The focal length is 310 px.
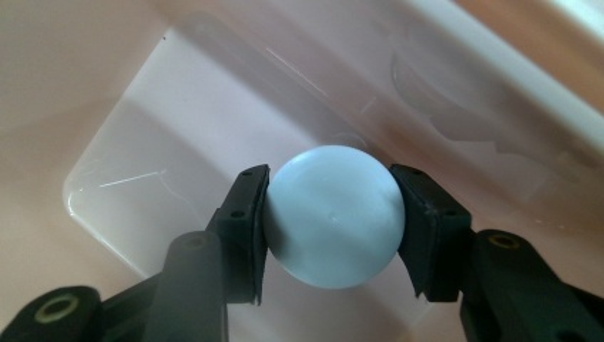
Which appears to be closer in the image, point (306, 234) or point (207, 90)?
point (306, 234)

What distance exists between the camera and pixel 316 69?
0.159m

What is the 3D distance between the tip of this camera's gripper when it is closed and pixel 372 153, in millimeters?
59

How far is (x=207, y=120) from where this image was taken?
6.60 inches

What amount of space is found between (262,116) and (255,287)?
4.18 inches

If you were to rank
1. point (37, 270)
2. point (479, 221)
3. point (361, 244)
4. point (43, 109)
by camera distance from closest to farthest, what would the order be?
point (361, 244) < point (43, 109) < point (479, 221) < point (37, 270)

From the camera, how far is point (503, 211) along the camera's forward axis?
0.520 ft

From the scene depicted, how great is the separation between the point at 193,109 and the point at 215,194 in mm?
48

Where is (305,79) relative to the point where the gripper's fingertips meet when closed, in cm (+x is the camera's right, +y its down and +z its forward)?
(-0.7, -5.4, 4.8)

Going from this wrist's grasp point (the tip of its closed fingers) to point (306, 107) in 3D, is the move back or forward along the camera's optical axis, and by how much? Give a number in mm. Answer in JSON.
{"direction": "forward", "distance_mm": 49}

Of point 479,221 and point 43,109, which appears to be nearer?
point 43,109

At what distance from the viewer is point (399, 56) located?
0.155m

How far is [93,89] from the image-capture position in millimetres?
154

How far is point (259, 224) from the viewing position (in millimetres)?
83

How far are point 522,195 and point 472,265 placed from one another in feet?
0.376

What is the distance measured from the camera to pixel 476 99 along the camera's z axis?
0.154 metres

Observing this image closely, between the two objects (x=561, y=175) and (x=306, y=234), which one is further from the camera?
(x=561, y=175)

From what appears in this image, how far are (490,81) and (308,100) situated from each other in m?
0.091

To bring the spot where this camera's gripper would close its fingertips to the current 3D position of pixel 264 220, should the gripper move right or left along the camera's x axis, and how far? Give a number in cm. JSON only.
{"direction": "left", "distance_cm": 1.9}

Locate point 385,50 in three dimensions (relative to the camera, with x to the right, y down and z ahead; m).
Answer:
(0.042, -0.060, 0.155)

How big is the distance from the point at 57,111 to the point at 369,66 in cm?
15.3

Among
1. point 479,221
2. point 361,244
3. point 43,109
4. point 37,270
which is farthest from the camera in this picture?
point 37,270

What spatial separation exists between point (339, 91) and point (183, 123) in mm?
86

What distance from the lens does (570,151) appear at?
152mm

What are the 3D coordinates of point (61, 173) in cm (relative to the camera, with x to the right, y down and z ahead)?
(-13.5, 0.1, 17.3)

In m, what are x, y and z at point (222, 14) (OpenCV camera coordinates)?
(-0.042, -0.082, 0.163)

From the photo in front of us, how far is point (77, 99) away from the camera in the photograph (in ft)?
0.491
